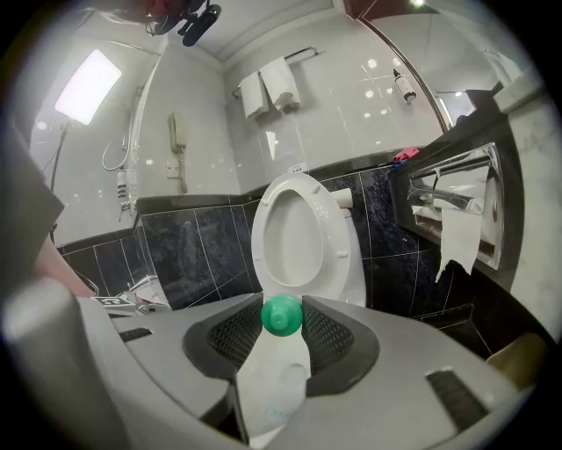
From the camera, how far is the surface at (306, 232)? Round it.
17 inches
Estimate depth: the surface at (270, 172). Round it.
28 inches
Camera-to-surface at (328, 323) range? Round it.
3 inches
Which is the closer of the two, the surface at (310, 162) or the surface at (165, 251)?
The surface at (165, 251)
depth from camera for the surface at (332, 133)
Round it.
21 inches
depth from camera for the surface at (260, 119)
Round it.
26 inches
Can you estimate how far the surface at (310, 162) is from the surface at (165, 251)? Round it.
29 inches
